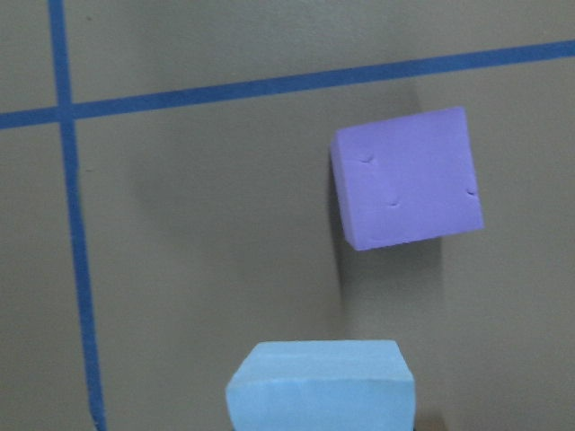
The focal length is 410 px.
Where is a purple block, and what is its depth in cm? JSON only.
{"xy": [406, 184], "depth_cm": 20.4}
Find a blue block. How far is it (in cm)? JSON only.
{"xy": [290, 385], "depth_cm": 13.8}
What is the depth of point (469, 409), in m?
0.268
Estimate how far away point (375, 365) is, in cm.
14.5
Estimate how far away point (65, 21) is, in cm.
27.0
